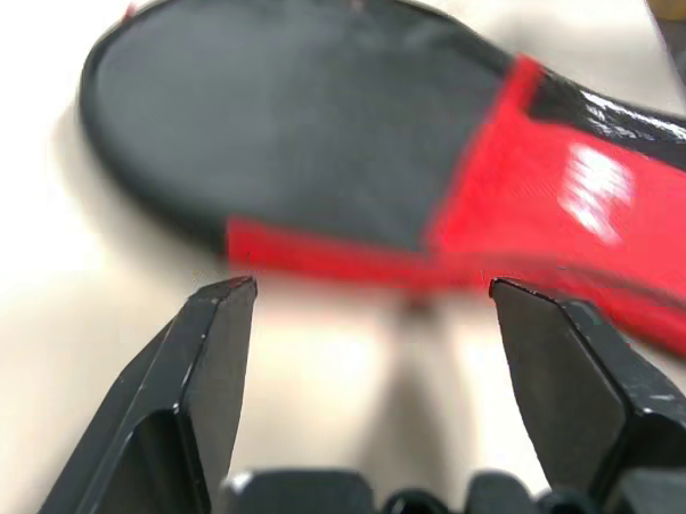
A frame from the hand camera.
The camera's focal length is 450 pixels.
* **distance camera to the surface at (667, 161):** 16.8 cm
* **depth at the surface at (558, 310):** 7.8 cm
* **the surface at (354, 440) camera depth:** 10.1 cm
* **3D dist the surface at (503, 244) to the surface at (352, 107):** 8.6 cm
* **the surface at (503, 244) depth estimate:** 12.7 cm
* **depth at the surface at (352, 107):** 17.8 cm
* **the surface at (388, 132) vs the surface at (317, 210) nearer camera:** the surface at (317, 210)
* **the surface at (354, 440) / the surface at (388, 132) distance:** 11.2 cm
